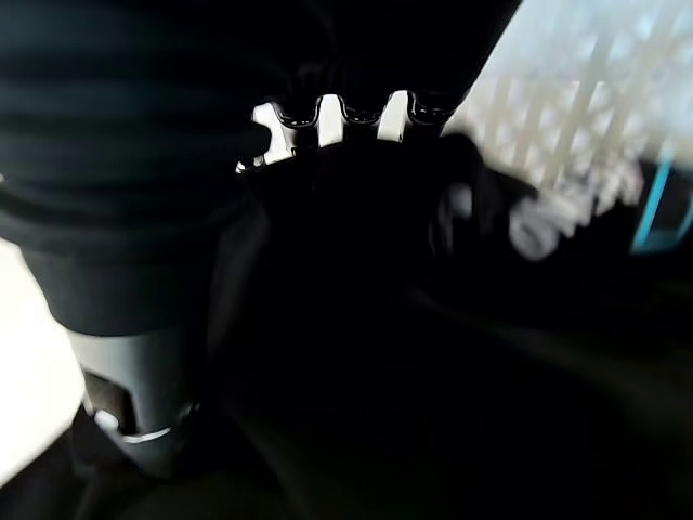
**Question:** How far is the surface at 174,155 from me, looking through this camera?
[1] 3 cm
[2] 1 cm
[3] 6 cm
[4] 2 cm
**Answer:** [3] 6 cm

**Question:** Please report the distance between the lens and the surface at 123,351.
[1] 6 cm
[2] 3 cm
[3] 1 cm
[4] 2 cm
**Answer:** [1] 6 cm

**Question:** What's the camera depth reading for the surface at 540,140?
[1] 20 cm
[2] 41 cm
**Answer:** [1] 20 cm

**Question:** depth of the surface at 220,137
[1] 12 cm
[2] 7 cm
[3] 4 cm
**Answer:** [2] 7 cm

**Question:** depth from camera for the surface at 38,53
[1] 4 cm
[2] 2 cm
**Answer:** [1] 4 cm

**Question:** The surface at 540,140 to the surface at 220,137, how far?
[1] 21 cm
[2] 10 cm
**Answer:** [1] 21 cm

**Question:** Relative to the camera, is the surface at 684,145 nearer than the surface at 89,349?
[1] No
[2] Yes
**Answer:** [1] No

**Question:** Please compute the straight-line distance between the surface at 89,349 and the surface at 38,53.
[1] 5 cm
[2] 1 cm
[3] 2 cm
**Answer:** [1] 5 cm

